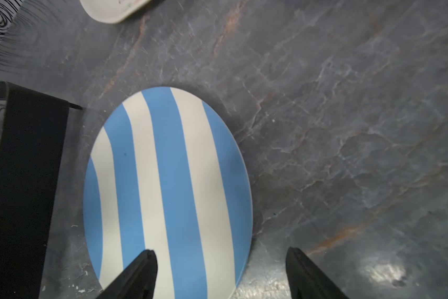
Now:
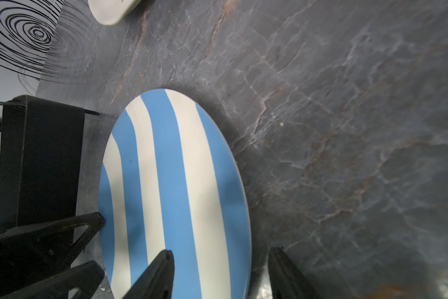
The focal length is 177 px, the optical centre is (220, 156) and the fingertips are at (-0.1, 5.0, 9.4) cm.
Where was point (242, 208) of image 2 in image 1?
[243, 178]
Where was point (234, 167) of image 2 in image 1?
[235, 147]
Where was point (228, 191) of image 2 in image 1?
[229, 165]
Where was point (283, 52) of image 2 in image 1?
[274, 67]
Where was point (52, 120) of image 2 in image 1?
[34, 110]
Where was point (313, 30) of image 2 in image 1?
[296, 55]
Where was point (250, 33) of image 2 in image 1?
[247, 50]
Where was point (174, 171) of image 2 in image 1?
[178, 160]
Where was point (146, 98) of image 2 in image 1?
[147, 94]
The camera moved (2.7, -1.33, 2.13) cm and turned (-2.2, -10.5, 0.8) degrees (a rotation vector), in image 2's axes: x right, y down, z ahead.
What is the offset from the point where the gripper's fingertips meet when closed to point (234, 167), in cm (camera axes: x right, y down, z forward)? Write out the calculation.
Match in image 1: (235, 147)
Lens distortion: small
With the camera's turn undone = (235, 147) rotated by (2.2, 10.5, -0.8) degrees = (268, 139)
Disparity in x = 268 - 234 = 34 px
Pixels from centre = 268 - 220 = 48 px
Depth = (focal length * move right - pixels from centre * move ahead) / disparity = (177 * 2.7 - 48 * 2.13) / 34 = (477.9 - 102.24) / 34 = 375.66 / 34 = 11.0 cm
Right of the camera = (x - centre x) * depth / focal length = (234 - 220) * 11.0 / 177 = 0.9 cm
Down from the camera = (y - centre y) * depth / focal length = (167 - 156) * 11.0 / 177 = 0.7 cm
Offset = (right, down, depth) - fingertips = (0.9, 0.7, 11.0) - (-0.1, 5.0, 9.4) = (1.0, -4.3, 1.6) cm
Between the fingers? no
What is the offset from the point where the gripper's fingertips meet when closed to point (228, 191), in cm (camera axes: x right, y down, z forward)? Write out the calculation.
Match in image 1: (229, 165)
Lens distortion: small
With the camera's turn undone = (229, 165) rotated by (2.2, 10.5, -0.8) degrees = (262, 158)
Disparity in x = 262 - 228 = 34 px
Pixels from centre = 262 - 220 = 42 px
Depth = (focal length * move right - pixels from centre * move ahead) / disparity = (177 * 2.7 - 42 * 2.13) / 34 = (477.9 - 89.46) / 34 = 388.44 / 34 = 11.4 cm
Right of the camera ≈ 0.5 cm
Down from the camera ≈ 2.1 cm
Offset = (right, down, depth) - fingertips = (0.5, 2.1, 11.4) - (-0.1, 5.0, 9.4) = (0.6, -2.9, 2.0) cm
Between the fingers? no
